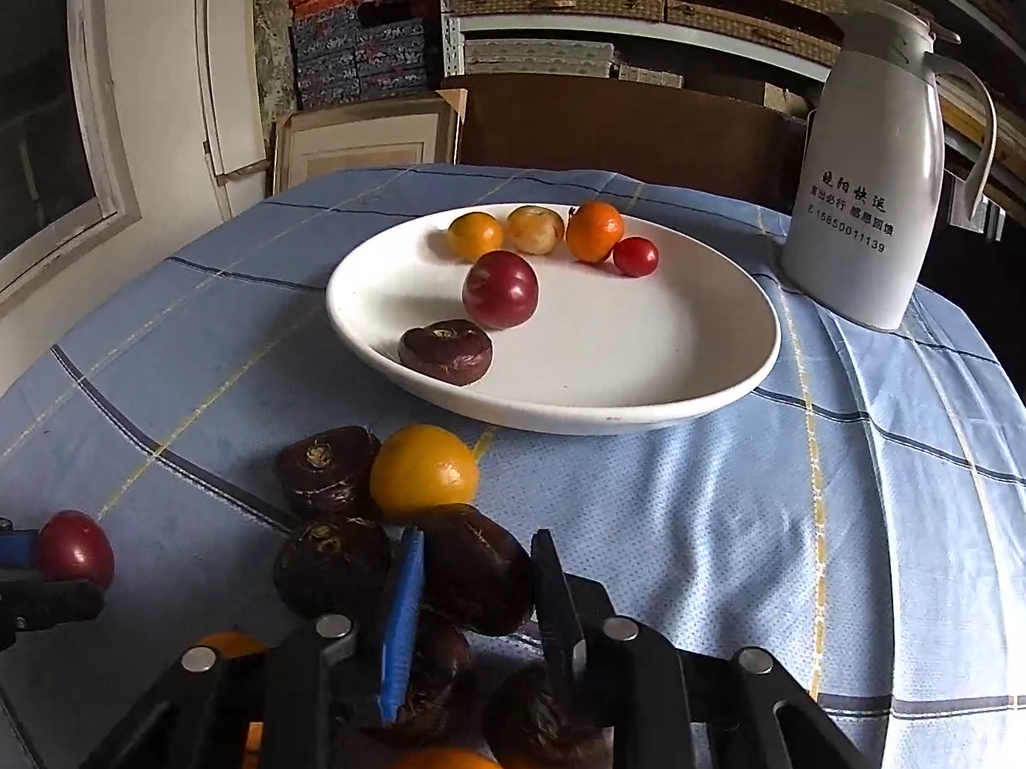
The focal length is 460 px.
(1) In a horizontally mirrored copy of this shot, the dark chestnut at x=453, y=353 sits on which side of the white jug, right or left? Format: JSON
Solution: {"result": "right"}
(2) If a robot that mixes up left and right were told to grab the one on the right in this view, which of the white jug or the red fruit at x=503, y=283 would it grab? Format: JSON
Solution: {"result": "the red fruit"}
